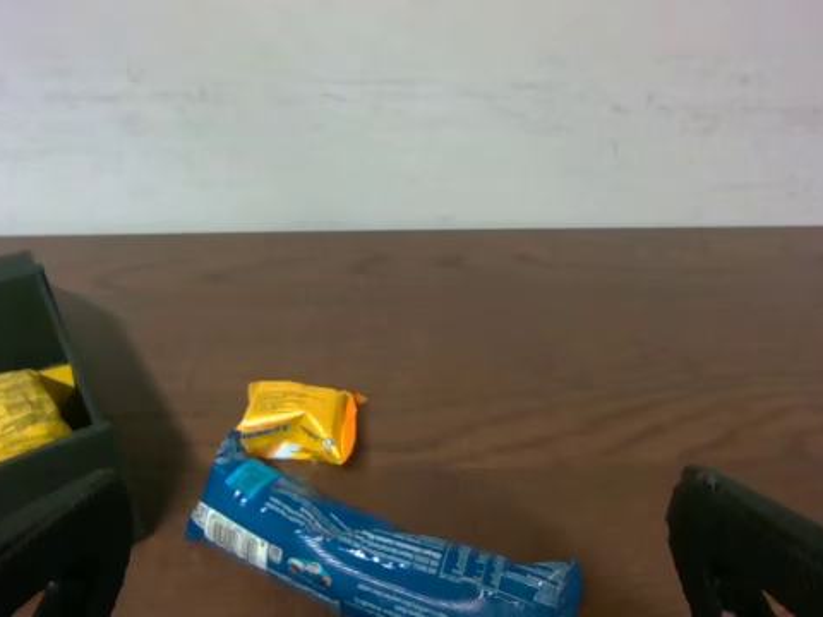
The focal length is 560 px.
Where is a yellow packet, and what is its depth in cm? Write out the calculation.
Location: (295, 427)
Endpoints: (246, 414), (354, 431)
Size in the image = √((354 - 246)² + (431 - 414)²) = 109 px
Actual size ≈ 6.1 cm
Depth = focal length · actual size / size in the image = 560 · 6.1 / 109 = 31.3 cm
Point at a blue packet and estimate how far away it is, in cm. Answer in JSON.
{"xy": [376, 571], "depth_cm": 22.2}
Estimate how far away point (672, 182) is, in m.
0.602
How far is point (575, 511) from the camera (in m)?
0.292
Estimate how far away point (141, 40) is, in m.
0.517
